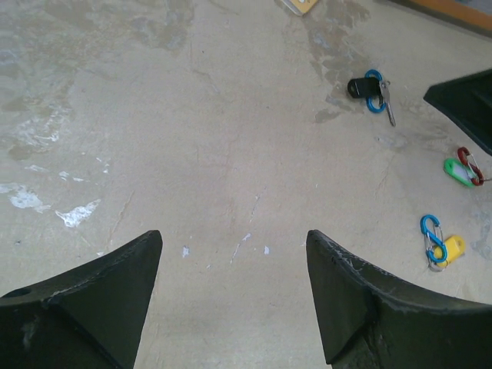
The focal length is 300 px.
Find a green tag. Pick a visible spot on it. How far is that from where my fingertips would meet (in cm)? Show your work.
Where the fingertips would meet: at (233, 237), depth ≈ 14.8 cm
Green tag: at (462, 173), depth ≈ 35.4 cm
Ahead = object depth - fingertip depth = 35.4 - 14.8 = 20.6 cm
Right of the fingertips ≈ 26.2 cm
Down from the fingertips ≈ -4.1 cm
Distance = sqrt(ahead^2 + right^2 + down^2) = sqrt(20.6^2 + 26.2^2 + (-4.1)^2) = 33.6 cm
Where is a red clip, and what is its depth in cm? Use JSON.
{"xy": [463, 153], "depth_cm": 36.2}
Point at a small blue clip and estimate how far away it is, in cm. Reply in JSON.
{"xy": [371, 73], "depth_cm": 33.9}
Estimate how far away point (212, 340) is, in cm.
24.0
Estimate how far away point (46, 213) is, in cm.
22.1
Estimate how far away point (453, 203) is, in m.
0.35
